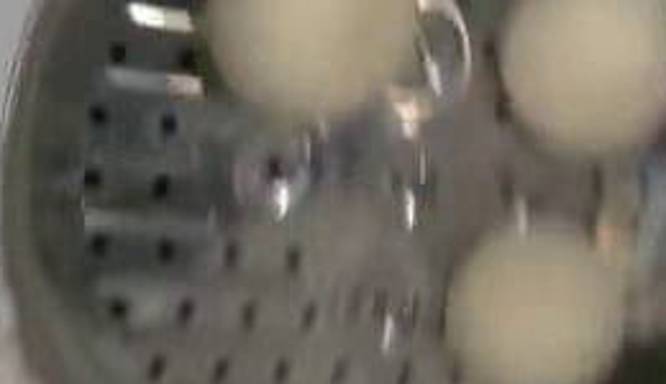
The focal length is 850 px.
Please tell me the depth of the spot at pixel 190,24 as seen from the camera. Use cm.
Answer: ~29.9 centimeters
Which of these is closer to the viewer: the spot at pixel 55,11 or the spot at pixel 503,144?
Answer: the spot at pixel 55,11
What distance separates the spot at pixel 129,3 from the camera? Use cm.
Answer: ~28.7 centimeters
how far away is the spot at pixel 167,19 from the camera in this shot
Use cm.
Answer: ~29.6 centimeters
If you stretched a string from the spot at pixel 503,144 straight to the spot at pixel 552,362, how long would it be? Use cm.
Answer: ~8.7 centimeters
Find the depth of the spot at pixel 598,124. Use cm.
Answer: ~31.8 centimeters
